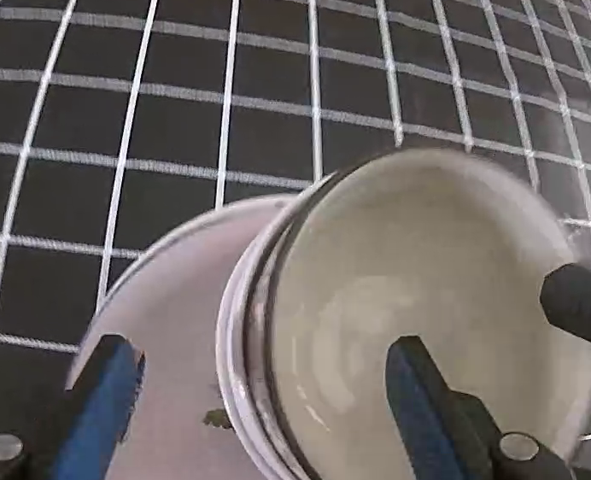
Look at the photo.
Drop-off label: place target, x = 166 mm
**Question:** Find the distance between the spot at pixel (x=516, y=79) and the camera. A rough figure will do. Don't use digits.
**Answer:** three hundred thirty-seven millimetres

**Question:** Tell me the distance between the camera and the spot at pixel (x=14, y=225). A rough figure will do. Don't use digits.
**Answer:** two hundred nine millimetres

**Question:** Guess how far the spot at pixel (x=419, y=54) is from the lens. A rough figure will do. Don't use digits.
**Answer:** three hundred seventeen millimetres

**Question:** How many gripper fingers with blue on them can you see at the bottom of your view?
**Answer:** Two

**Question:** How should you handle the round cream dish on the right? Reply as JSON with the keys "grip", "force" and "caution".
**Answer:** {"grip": "pinch the rim between the fingers", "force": "gentle but firm", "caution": "lift slowly so it does not knock or drag the pinkish dish beside it"}

**Question:** For this photo, is the table at (x=165, y=61) or the spot at pixel (x=394, y=2) closer to the camera?
**Answer:** the table at (x=165, y=61)

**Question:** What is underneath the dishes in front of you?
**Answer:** A black cloth with white grid lines

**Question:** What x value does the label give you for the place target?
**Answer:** The label gives an x value of 166 mm for the place target.

